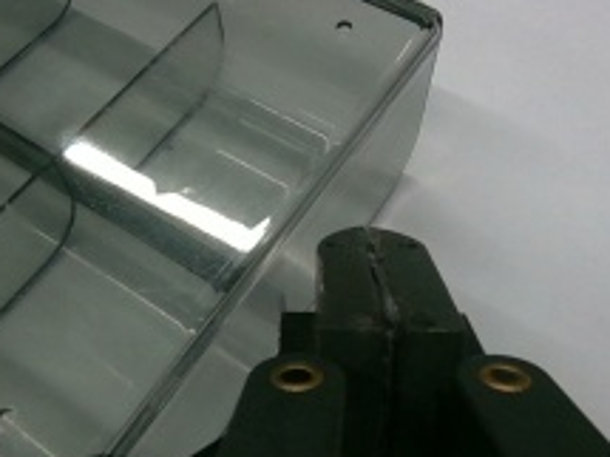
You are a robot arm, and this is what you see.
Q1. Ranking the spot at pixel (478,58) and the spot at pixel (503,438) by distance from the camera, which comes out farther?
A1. spot at pixel (478,58)

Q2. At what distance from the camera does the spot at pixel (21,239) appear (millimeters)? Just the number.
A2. 160

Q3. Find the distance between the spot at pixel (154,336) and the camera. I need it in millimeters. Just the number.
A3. 145

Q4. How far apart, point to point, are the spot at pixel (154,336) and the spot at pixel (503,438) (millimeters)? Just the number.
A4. 101

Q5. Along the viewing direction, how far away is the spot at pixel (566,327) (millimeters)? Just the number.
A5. 143

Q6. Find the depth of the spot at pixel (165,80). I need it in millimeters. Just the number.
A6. 187

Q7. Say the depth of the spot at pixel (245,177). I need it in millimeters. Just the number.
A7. 168

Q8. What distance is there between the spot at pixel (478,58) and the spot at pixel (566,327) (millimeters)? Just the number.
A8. 88

